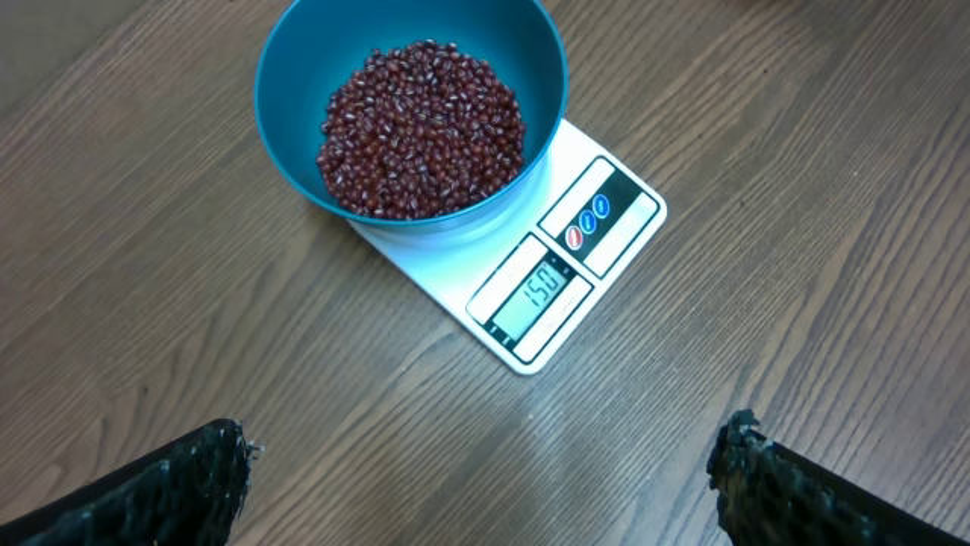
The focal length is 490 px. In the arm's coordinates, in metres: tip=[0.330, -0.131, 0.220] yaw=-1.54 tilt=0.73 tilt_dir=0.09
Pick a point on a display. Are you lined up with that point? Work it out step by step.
Display: pixel (543, 285)
Spot straight below the gripper: (499, 424)
Error right in the image ~ 0.028 m
Error up in the image ~ 0.086 m
Image right, in the arm's axes = (cos(yaw), sin(yaw)) = (cos(-1.54), sin(-1.54)) = (0.031, -1.000)
Image up, in the arm's axes = (-sin(yaw), cos(yaw)) = (1.000, 0.031)
Move = error right * image right + error up * image up = 0.028 * (0.031, -1.000) + 0.086 * (1.000, 0.031) = (0.087, -0.025) m
New position = tip + move = (0.330, -0.131) + (0.087, -0.025) = (0.417, -0.156) m
Length of the move = sqrt(0.087**2 + (-0.025)**2) = 0.091 m
Lined up (within 0.02 m)? 0.091 >= 0.02, so no
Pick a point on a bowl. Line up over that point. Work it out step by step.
Bowl: pixel (325, 37)
Spot straight below the gripper: (499, 424)
Error right in the image ~ -0.106 m
Error up in the image ~ 0.224 m
Image right, in the arm's axes = (cos(yaw), sin(yaw)) = (cos(-1.54), sin(-1.54)) = (0.031, -1.000)
Image up, in the arm's axes = (-sin(yaw), cos(yaw)) = (1.000, 0.031)
Move = error right * image right + error up * image up = -0.106 * (0.031, -1.000) + 0.224 * (1.000, 0.031) = (0.221, 0.113) m
New position = tip + move = (0.330, -0.131) + (0.221, 0.113) = (0.551, -0.018) m
Length of the move = sqrt(0.221**2 + 0.113**2) = 0.248 m
Lined up before moving (within 0.02 m)? 0.248 >= 0.02, so no
